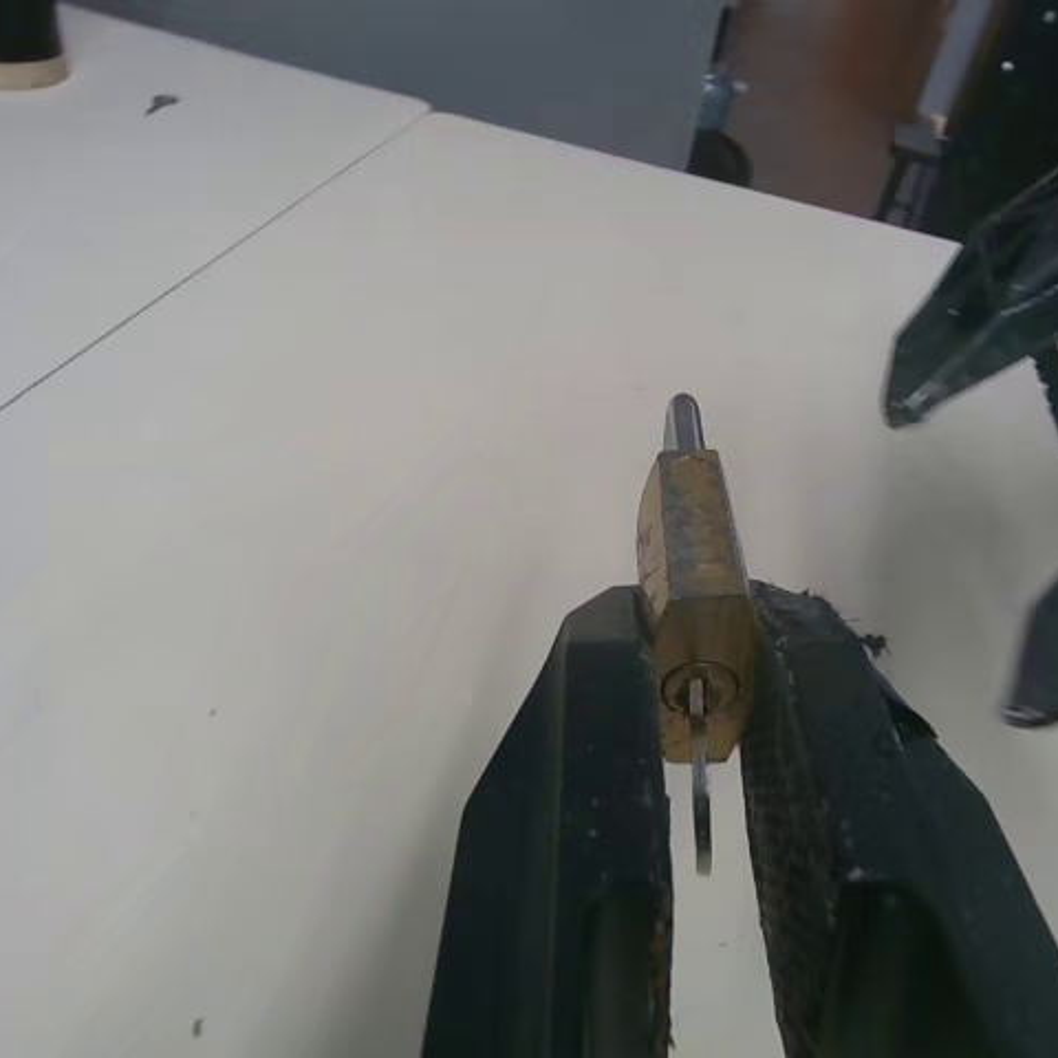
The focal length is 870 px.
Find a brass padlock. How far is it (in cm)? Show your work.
Location: (695, 578)
Opposite edges: (653, 638), (758, 623)
Size in the image = √((758 − 653)² + (638 − 623)²) = 106 px
Actual size ≈ 1.1 cm
Distance = focal length × actual size ÷ size in the image = 870 × 1.1 ÷ 106 = 9.0 cm
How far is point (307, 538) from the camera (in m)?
0.25
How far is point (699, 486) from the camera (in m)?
0.10
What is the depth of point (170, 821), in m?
0.18
